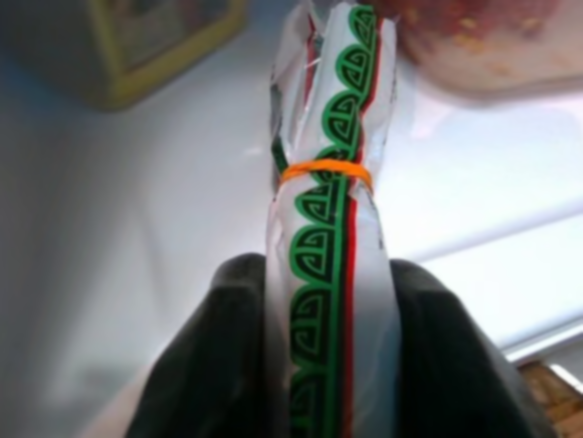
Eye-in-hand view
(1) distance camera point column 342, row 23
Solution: The camera is 10.8 centimeters from point column 342, row 23.
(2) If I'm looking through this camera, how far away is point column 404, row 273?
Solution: About 7.8 centimeters from the camera.
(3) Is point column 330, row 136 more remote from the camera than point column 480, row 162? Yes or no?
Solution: No
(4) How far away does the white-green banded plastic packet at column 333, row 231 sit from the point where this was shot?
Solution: Estimated at 7.6 centimeters.
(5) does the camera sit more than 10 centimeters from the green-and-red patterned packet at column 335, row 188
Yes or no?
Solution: No
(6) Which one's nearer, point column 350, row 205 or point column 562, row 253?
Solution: Should be point column 350, row 205.
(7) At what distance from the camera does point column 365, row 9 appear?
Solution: It's roughly 11.0 centimeters from the lens.
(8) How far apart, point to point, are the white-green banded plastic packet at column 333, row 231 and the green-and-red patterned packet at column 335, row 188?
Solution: Straight line: 1.3 centimeters.
